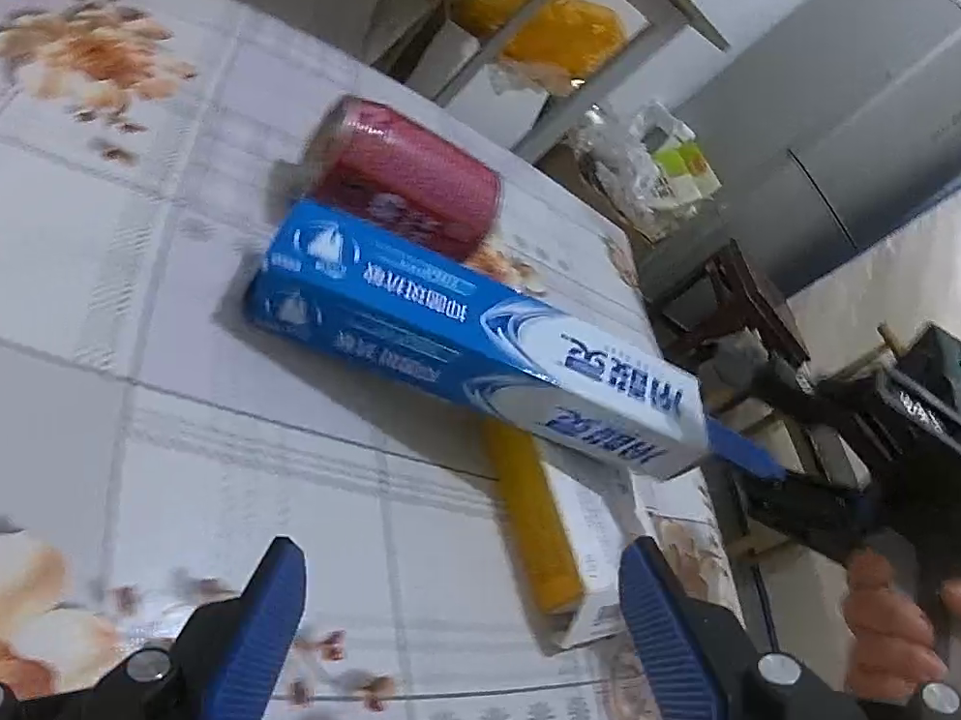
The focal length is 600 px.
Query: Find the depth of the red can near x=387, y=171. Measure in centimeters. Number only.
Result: 24.7
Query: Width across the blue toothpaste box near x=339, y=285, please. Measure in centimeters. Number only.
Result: 5.0
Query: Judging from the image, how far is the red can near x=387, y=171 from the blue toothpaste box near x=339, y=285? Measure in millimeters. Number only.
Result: 76
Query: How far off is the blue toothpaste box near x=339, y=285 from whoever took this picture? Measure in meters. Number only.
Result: 0.203
